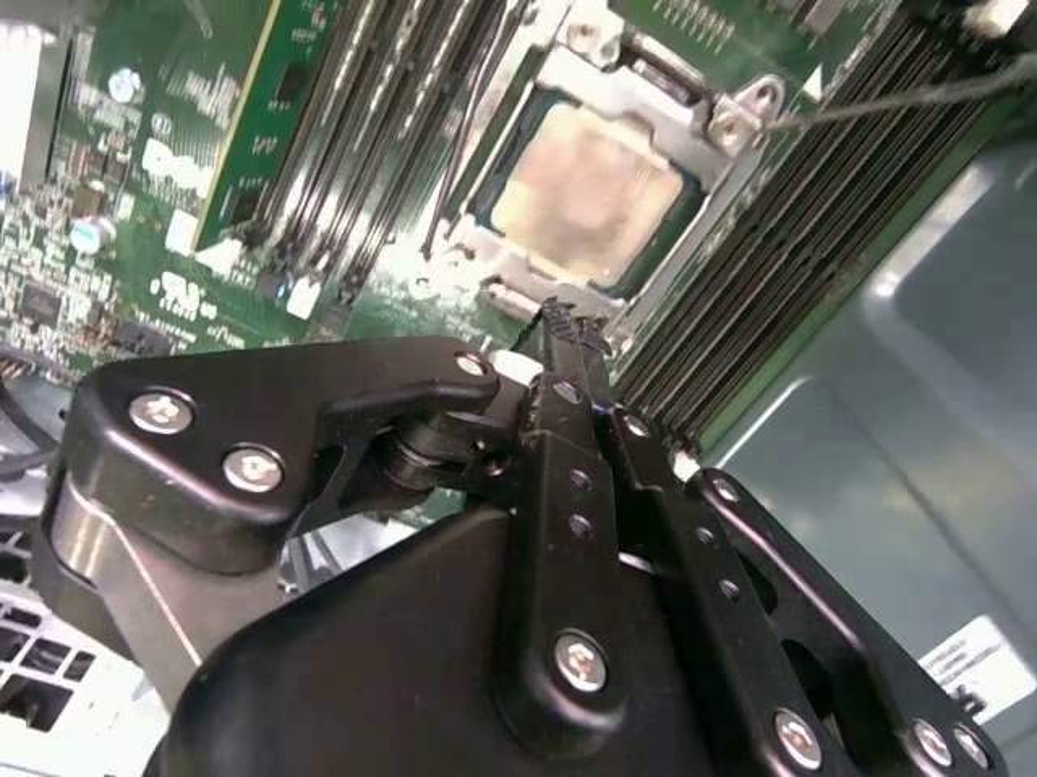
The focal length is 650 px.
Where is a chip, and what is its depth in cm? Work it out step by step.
Location: (588, 195)
Endpoints: (541, 271), (632, 121)
Size in pixels = √((632 − 541)² + (271 − 121)²) = 175 px
True size ≈ 4.7 cm
Distance from the camera = focal length × true size ÷ size in pixels = 650 × 4.7 ÷ 175 = 17.5 cm
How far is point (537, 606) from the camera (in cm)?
6.6
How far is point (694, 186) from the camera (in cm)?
17.8
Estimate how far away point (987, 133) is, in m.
0.18
